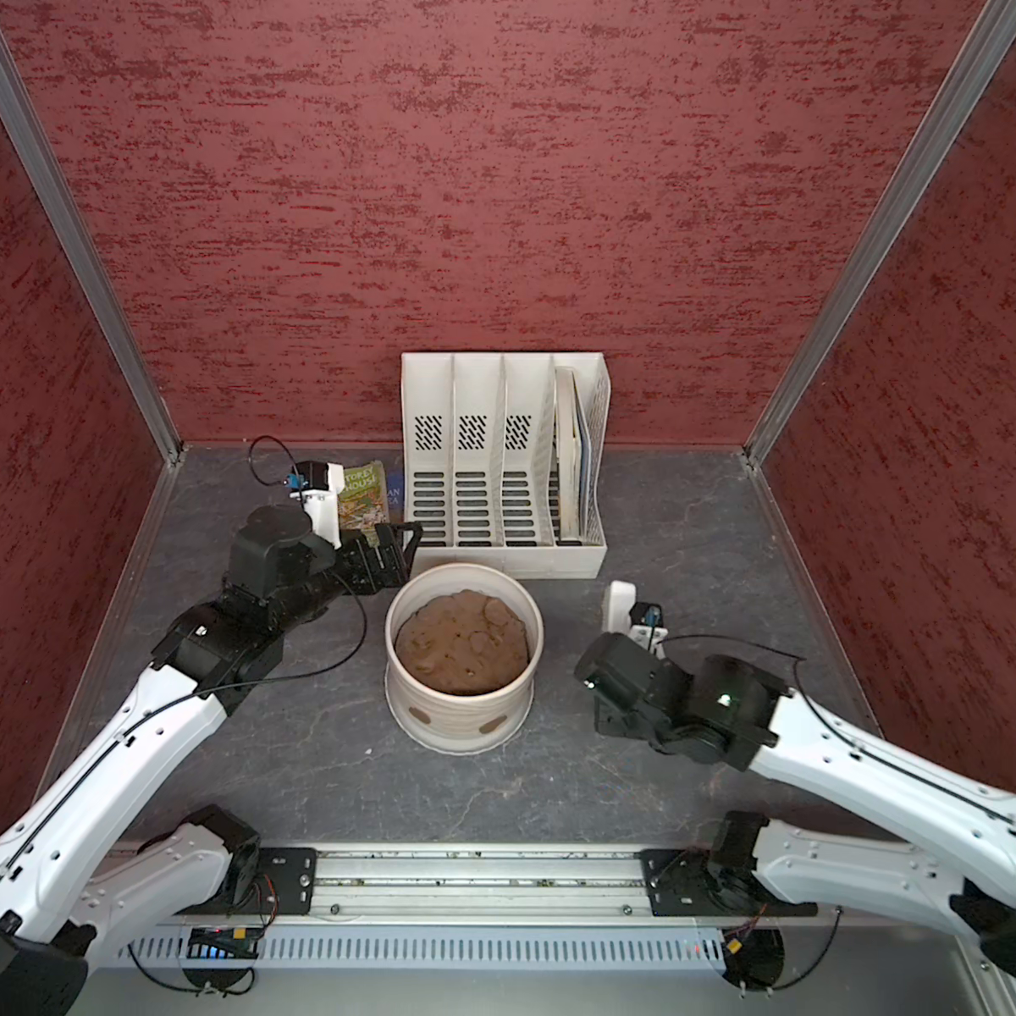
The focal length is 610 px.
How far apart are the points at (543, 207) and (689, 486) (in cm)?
59.5
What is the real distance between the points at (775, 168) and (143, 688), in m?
1.010
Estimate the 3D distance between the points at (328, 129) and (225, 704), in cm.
73.1
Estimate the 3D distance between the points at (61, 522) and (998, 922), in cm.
110.1
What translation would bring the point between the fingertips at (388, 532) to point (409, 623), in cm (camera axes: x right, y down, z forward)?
1.8, 13.8, 15.6
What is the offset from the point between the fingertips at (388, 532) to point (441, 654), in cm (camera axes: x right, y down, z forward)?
6.4, 17.1, 10.6
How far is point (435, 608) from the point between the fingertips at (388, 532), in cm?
21.4
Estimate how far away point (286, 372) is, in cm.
113.1
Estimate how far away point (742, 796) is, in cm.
82.8
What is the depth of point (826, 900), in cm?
58.8
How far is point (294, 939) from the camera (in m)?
0.724
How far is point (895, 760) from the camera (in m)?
0.457
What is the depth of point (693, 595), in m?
1.032
